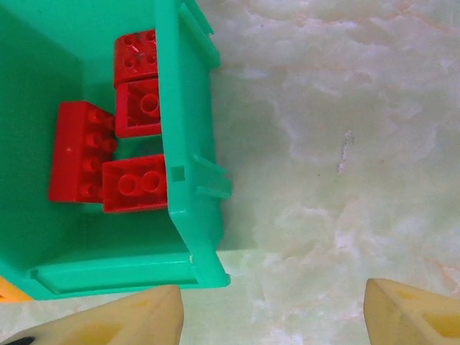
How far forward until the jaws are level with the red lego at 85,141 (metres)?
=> 0.122
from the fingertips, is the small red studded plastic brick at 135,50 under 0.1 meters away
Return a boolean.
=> False
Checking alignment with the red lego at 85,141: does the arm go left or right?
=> left
